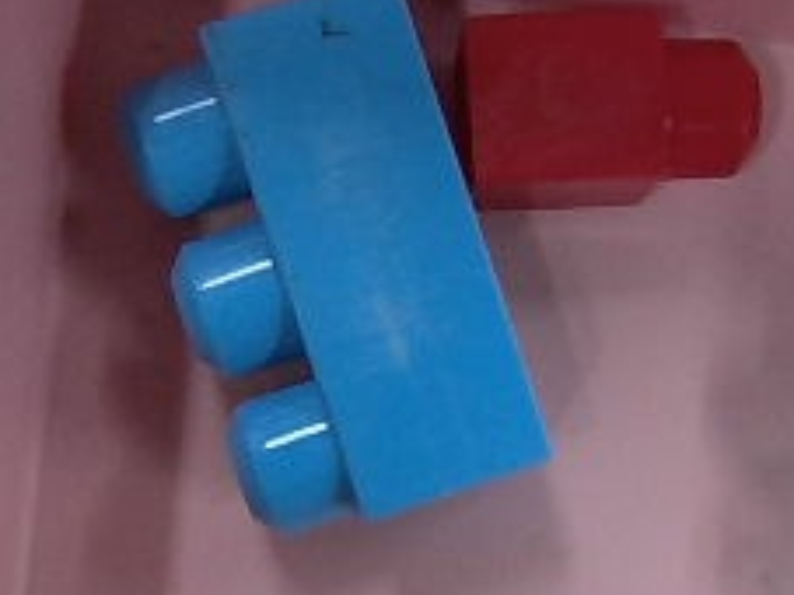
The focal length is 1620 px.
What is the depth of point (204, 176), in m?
0.28
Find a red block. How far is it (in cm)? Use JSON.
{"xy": [585, 106], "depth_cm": 28.0}
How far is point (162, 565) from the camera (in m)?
0.30
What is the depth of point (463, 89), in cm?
28.6
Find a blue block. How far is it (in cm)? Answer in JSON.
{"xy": [362, 278], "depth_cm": 26.7}
